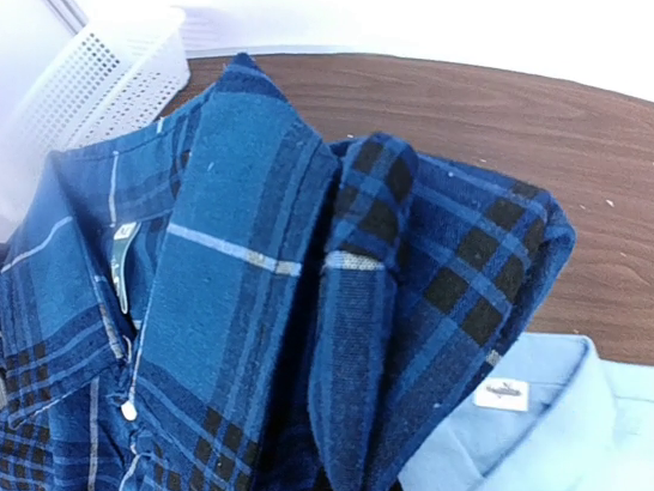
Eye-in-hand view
Looking at the spot at (278, 223) and the spot at (622, 224), the camera sits closer to the spot at (278, 223).
The distance from the camera to the spot at (253, 1) is 18.7 inches.
Taking depth into account, the spot at (520, 65) and the spot at (485, 146) are 5.5 inches apart.
The z-distance from the camera to the spot at (631, 234) is 12.2 inches.
The camera is separated from the spot at (520, 65) by 16.4 inches.
From the viewpoint of this photo, the spot at (653, 273) is 11.4 inches away.
As the crow flies, the spot at (631, 234) to the spot at (278, 223) is 14.6 inches.
